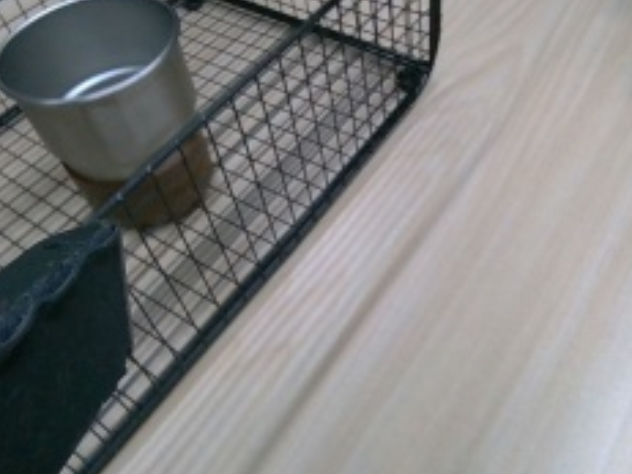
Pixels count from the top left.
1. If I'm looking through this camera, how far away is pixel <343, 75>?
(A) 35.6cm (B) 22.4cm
(A)
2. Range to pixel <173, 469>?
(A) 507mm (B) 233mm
(B)
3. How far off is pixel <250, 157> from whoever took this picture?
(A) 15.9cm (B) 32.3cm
(B)
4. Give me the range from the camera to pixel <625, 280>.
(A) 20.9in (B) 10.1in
(B)
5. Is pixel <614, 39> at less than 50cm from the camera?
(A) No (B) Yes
(B)
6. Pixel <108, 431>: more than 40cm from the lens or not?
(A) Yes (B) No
(B)
